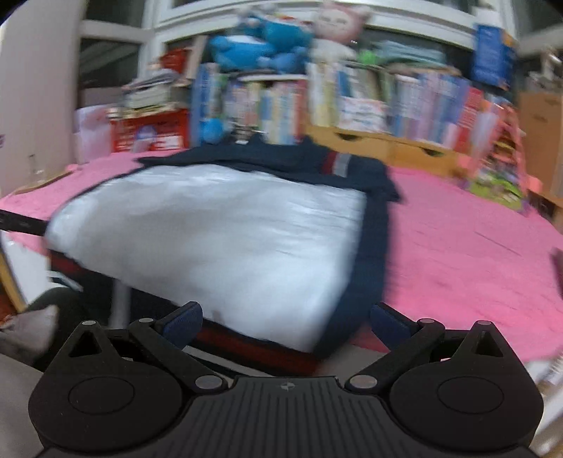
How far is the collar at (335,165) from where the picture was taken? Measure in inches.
18
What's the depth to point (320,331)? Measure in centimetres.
17
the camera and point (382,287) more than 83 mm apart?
yes
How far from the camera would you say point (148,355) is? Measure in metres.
0.07
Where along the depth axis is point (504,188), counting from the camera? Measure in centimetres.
43
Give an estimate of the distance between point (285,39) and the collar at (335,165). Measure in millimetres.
480
